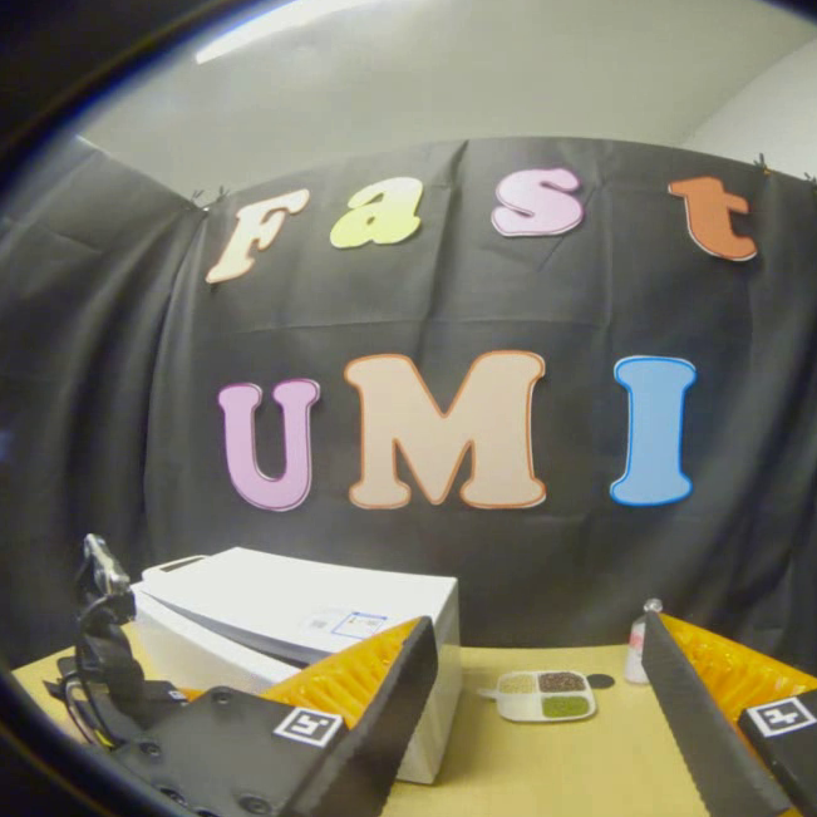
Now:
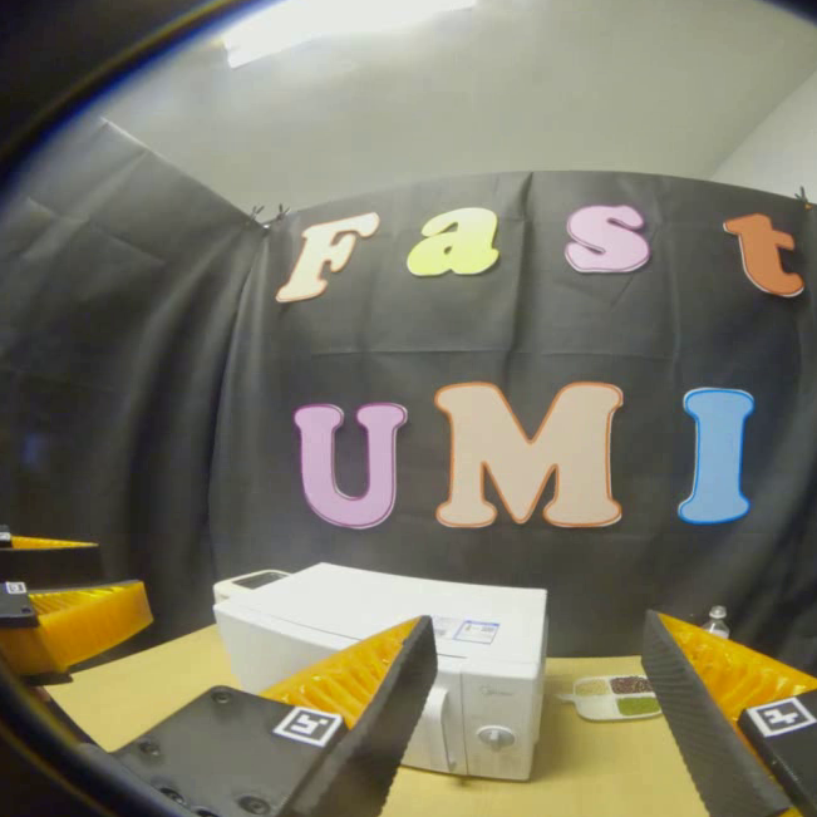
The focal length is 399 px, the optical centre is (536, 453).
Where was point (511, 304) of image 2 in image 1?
[430, 272]
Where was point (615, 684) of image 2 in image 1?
[543, 681]
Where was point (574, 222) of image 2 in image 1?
[503, 187]
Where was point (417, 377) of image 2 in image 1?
[333, 351]
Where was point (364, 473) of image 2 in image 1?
[282, 453]
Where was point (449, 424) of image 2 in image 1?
[359, 399]
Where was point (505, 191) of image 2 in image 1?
[436, 159]
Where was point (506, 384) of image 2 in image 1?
[419, 355]
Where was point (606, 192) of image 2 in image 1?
[543, 157]
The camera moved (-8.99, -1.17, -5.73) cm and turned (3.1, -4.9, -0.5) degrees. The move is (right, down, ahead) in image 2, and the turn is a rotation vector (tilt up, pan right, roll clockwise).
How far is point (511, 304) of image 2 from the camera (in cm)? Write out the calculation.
Same point in image 1: (430, 272)
Lens distortion: too large to triangulate
Estimated depth: about 75.7 cm
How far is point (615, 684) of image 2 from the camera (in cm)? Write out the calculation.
Same point in image 1: (543, 681)
Lens distortion: too large to triangulate
Estimated depth: about 61.3 cm
